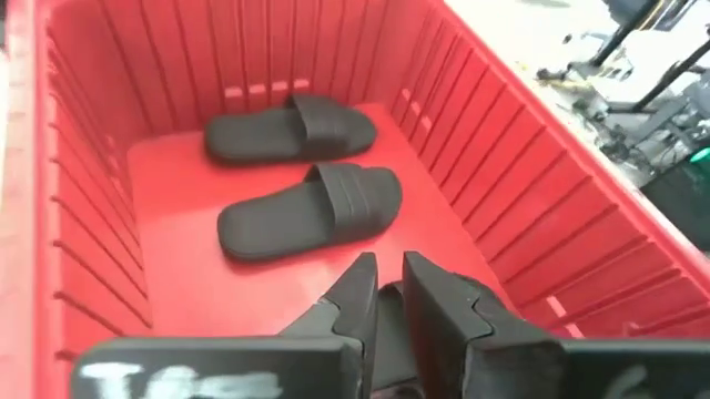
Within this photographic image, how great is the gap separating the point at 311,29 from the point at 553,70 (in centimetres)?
312.6

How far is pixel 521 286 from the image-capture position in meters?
0.42

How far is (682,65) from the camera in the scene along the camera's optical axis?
8.084 ft

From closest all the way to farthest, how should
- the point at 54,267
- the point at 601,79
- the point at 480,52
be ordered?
the point at 54,267
the point at 480,52
the point at 601,79

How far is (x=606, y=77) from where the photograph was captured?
10.015ft

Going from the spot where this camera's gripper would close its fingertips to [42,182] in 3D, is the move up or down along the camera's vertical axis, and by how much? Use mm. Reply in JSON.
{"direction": "up", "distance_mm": 30}

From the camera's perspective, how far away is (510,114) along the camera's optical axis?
38.6 centimetres

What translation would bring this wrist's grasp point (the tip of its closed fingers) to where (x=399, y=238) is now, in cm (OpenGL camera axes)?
(4.8, -3.2, -37.2)

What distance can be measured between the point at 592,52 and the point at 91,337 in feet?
13.50

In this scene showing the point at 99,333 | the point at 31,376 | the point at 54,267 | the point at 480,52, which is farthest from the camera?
the point at 480,52

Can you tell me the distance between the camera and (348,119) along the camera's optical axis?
0.54 metres

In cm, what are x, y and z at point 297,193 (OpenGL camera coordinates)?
(-7.3, 1.0, -45.2)

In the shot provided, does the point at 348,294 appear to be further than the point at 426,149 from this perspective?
No

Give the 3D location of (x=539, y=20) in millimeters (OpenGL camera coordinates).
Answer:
(1801, 1772, -3493)

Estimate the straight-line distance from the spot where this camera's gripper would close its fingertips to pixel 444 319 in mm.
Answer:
41

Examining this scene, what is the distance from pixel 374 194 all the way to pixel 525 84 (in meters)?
0.21

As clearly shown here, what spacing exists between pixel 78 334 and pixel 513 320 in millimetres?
239

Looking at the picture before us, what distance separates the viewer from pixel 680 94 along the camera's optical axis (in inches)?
89.85

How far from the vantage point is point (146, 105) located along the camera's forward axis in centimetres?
45.6

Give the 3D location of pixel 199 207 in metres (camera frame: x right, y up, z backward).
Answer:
(-0.193, -0.008, -0.442)

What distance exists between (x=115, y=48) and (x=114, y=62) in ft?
0.05

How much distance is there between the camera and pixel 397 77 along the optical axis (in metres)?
0.56

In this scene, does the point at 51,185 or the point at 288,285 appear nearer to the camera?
the point at 51,185

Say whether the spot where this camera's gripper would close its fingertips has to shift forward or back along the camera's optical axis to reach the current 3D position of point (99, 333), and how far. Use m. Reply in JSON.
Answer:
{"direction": "forward", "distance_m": 0.125}

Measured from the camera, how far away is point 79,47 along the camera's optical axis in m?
0.34
